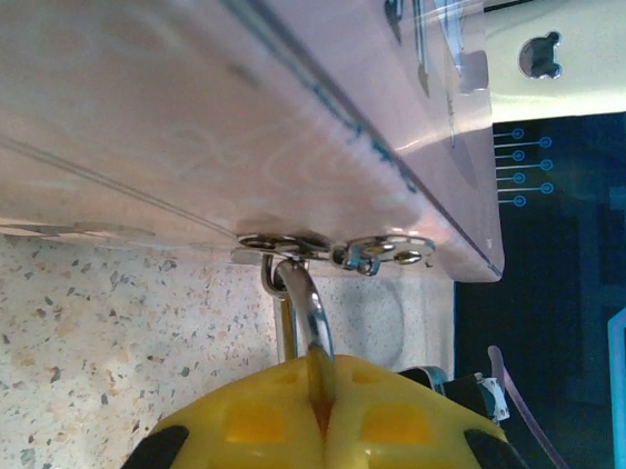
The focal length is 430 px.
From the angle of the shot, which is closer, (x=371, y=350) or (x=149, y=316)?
(x=149, y=316)

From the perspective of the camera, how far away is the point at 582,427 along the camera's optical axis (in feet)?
1.952

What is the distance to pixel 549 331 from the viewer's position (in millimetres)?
628

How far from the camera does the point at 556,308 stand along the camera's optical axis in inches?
24.72

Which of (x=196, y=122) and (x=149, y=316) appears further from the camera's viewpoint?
(x=149, y=316)

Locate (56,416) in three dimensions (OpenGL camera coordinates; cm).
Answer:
(-6.3, -4.4, -10.6)

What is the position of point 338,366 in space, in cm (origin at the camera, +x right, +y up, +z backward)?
(0.5, -2.6, -8.5)

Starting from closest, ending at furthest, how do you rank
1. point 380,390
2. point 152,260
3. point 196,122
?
1. point 196,122
2. point 380,390
3. point 152,260

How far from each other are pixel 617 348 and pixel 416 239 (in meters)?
0.654

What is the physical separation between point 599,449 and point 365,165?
2.336ft

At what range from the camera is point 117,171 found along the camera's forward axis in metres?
0.064

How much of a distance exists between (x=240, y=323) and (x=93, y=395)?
0.213ft

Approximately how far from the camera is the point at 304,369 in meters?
0.084

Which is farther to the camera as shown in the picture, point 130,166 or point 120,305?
point 120,305

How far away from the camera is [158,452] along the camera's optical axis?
0.193 feet

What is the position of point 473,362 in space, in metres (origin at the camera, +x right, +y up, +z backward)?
(0.248, -0.199, -0.670)

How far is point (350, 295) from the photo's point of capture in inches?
10.86

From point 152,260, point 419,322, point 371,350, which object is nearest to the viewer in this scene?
point 152,260

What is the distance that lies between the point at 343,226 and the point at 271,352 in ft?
0.401

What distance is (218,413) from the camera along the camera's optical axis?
2.69 inches

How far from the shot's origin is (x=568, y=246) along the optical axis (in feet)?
2.072

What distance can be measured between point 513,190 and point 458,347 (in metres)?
0.262

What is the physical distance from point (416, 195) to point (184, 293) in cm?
9.6
